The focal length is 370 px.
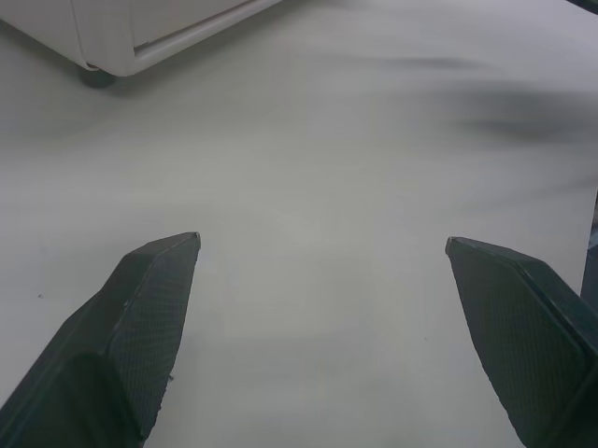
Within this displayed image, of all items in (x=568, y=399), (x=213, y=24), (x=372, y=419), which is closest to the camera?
(x=568, y=399)

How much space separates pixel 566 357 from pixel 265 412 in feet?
0.250

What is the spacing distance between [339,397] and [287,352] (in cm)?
2.1

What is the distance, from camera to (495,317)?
0.077m

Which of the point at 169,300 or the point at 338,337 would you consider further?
the point at 338,337

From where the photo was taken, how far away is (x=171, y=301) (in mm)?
78

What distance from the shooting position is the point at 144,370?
6.6cm

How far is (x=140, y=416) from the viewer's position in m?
0.065

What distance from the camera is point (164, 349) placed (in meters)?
0.075

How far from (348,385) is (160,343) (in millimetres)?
66

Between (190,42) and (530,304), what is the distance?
0.187m

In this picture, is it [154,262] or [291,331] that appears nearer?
[154,262]

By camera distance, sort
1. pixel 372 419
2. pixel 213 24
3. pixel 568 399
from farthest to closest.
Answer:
pixel 213 24
pixel 372 419
pixel 568 399

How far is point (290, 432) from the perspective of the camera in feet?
0.337

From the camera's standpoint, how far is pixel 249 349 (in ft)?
0.370

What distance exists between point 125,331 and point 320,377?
0.071 meters

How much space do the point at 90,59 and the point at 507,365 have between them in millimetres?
183

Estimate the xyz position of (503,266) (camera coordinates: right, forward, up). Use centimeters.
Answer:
(4.2, 7.5, -0.8)

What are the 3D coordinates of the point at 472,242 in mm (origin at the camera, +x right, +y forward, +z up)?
(43, 90, -4)

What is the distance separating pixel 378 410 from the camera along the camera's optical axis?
11.0cm

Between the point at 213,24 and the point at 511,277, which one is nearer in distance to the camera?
the point at 511,277

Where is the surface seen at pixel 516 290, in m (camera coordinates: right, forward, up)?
(0.042, 0.071, -0.013)

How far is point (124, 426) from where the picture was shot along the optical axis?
2.47 inches
